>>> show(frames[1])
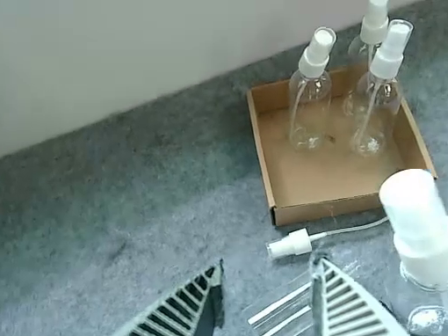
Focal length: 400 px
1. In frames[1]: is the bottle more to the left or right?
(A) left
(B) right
(B) right
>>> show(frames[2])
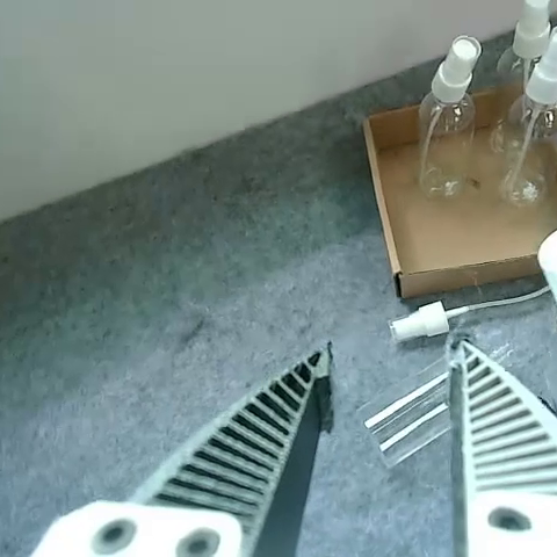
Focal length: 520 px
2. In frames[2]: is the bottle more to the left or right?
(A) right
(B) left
(A) right
